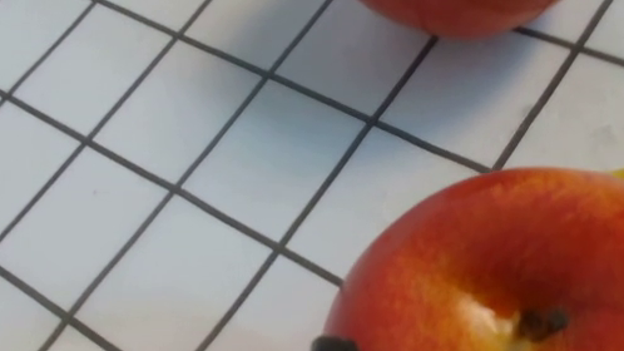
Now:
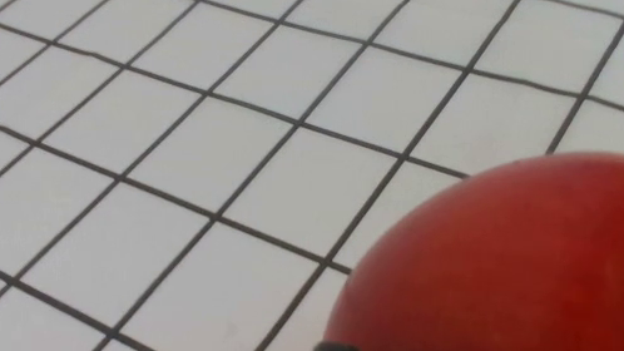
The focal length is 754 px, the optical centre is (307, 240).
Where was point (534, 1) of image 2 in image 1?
out of view
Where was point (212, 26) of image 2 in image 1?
out of view
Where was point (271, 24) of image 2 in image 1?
out of view
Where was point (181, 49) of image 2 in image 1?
out of view
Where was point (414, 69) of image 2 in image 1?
out of view
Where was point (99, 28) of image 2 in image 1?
out of view
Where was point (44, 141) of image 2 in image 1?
out of view
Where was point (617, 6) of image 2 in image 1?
out of view
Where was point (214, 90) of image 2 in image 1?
out of view
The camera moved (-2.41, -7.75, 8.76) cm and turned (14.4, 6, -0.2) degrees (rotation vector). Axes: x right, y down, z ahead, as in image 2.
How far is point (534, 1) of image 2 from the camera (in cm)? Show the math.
In image 1: out of view, so can't triangulate
Depth by eye: about 28.9 cm
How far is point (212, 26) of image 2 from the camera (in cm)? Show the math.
In image 1: out of view, so can't triangulate
Depth by eye: about 31.1 cm
